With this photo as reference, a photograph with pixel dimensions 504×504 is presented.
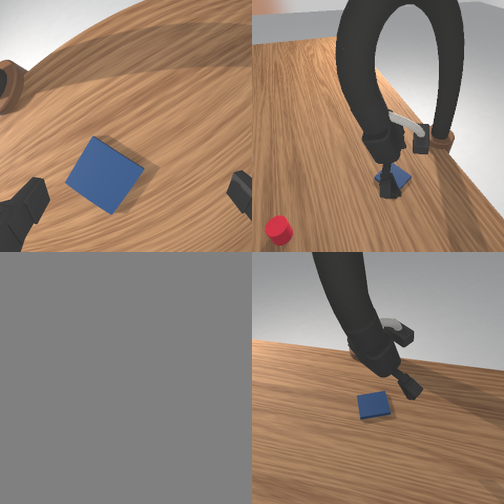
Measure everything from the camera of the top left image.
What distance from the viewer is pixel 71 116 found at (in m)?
0.187

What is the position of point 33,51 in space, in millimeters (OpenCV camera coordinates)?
(-642, -515, 885)

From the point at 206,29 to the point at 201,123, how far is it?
0.139 m

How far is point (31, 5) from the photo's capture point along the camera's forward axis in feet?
3.103

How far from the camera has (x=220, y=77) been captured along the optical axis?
0.567ft

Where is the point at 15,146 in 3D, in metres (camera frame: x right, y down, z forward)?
(-0.159, 0.031, 0.192)

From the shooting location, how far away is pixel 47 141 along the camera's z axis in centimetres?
18.7

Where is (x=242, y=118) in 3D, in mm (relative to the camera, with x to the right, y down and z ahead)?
(149, -8, 166)

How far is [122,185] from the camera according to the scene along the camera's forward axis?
0.547 feet

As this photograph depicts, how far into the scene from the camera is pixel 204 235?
0.520ft

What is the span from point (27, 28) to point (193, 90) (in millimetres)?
1349

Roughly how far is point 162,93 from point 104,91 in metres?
0.069

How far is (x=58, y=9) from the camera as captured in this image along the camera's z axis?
0.900 metres

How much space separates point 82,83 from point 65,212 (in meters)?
0.169

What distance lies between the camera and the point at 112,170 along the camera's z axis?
0.554 ft

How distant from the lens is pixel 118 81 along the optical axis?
0.605 ft

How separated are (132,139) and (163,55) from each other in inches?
4.37
